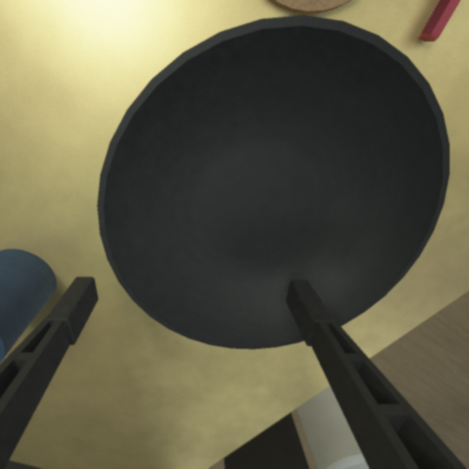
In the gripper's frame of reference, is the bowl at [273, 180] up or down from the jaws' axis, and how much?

Up by 2.0 inches

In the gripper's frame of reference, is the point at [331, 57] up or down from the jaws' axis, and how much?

Up by 4.3 inches

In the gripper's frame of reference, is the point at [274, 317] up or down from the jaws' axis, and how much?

Down by 1.6 inches

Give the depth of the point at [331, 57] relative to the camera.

Approx. 4.1 inches

